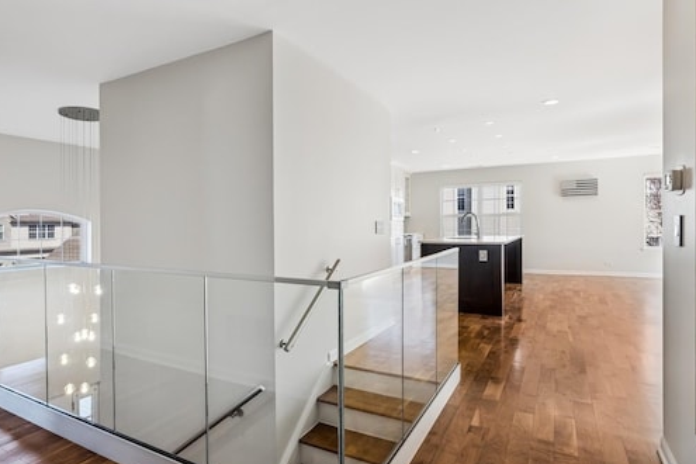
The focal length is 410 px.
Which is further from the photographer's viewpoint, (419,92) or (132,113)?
(419,92)

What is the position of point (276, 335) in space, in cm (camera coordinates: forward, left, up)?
(277, 50, -70)

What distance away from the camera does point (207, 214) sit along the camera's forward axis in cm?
310

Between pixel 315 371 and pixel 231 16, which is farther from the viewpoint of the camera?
pixel 315 371

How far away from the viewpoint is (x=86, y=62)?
321 cm

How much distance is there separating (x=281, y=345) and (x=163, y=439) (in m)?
0.95

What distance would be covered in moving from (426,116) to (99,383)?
4605 mm

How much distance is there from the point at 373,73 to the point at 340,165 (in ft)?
2.85

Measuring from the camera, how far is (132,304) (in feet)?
10.4

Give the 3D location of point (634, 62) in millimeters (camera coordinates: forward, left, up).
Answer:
(3735, -2442, 1463)

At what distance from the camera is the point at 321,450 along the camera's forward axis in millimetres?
2780

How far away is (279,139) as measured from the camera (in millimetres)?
2842

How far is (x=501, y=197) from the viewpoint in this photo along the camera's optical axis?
1073cm

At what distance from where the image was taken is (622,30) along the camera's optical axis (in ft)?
10.1

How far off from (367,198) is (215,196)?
176 cm

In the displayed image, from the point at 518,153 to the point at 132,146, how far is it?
7541 millimetres

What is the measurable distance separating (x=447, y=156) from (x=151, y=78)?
21.8 feet

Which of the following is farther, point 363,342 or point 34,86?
point 34,86

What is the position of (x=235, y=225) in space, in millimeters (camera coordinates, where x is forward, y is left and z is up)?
(2971, 841, 49)

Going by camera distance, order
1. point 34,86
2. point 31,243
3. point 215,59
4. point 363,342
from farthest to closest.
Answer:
1. point 31,243
2. point 34,86
3. point 215,59
4. point 363,342

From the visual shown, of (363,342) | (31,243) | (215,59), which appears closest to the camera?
(363,342)

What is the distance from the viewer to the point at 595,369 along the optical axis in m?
3.89

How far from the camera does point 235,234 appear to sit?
9.76 ft
